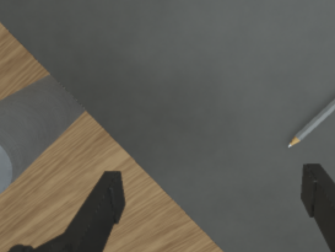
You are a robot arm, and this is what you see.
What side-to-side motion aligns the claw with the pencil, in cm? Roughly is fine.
Around 13cm to the right.
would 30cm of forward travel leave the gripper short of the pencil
No.
